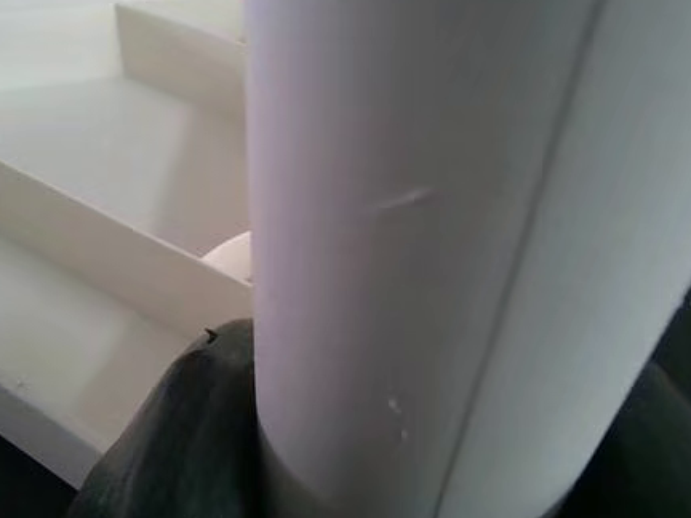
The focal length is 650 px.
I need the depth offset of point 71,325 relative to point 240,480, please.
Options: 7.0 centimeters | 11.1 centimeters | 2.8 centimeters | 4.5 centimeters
11.1 centimeters
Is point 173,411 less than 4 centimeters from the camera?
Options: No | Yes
No
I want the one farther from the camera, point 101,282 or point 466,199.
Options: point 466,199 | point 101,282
point 101,282
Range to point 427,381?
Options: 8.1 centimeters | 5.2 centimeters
5.2 centimeters
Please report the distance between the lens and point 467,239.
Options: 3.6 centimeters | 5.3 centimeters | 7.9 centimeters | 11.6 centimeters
5.3 centimeters
